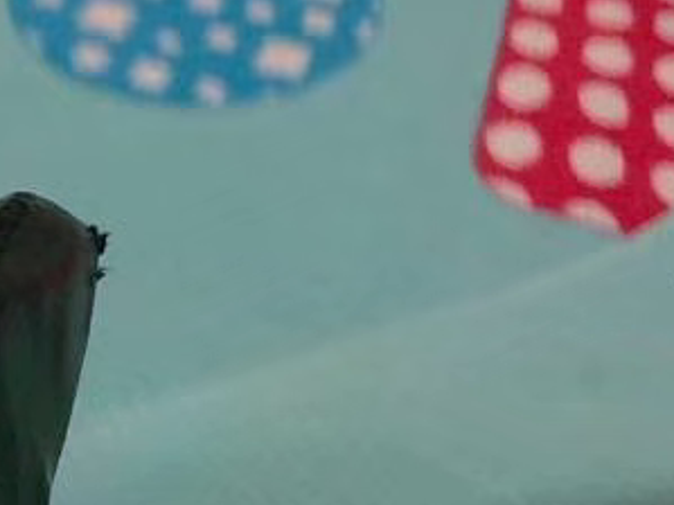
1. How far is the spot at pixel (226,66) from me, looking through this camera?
11.9 in
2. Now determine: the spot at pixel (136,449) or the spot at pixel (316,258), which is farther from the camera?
The spot at pixel (316,258)
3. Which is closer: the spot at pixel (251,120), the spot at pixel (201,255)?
The spot at pixel (201,255)
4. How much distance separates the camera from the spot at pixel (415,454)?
7.9 in
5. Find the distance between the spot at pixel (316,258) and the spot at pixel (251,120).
2.3 in
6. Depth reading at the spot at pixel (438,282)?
9.8 in
